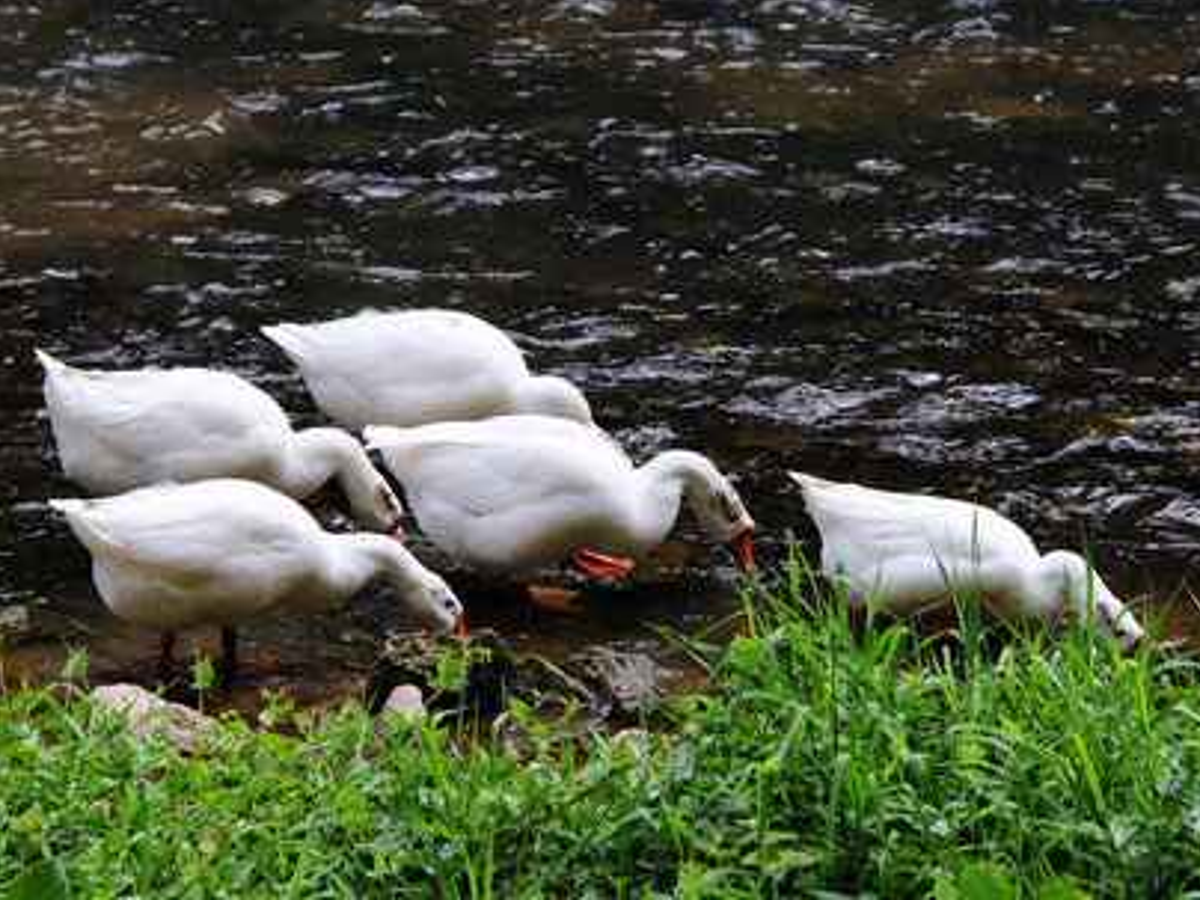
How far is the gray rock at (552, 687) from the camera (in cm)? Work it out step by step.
Edge pixels: (510, 667), (597, 710)
True span ≈ 24.8 cm
Span in the image = √((597 − 510)² + (710 − 667)²) = 97 px
Focal length ≈ 3850 px
Distance from the camera = focal length × true span / span in the image = 3850 × 24.8 / 97 = 984.3 cm
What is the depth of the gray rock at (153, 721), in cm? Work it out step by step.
Edge pixels: (90, 691), (207, 740)
True span ≈ 29.4 cm
Span in the image = √((207 − 90)² + (740 − 691)²) = 127 px
Distance from the camera = focal length × true span / span in the image = 3850 × 29.4 / 127 = 891.3 cm
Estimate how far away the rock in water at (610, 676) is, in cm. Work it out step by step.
Edge pixels: (563, 668), (657, 668)
True span ≈ 24.4 cm
Span in the image = 657 − 563 = 94 px
Distance from the camera = focal length × true span / span in the image = 3850 × 24.4 / 94 = 999.4 cm
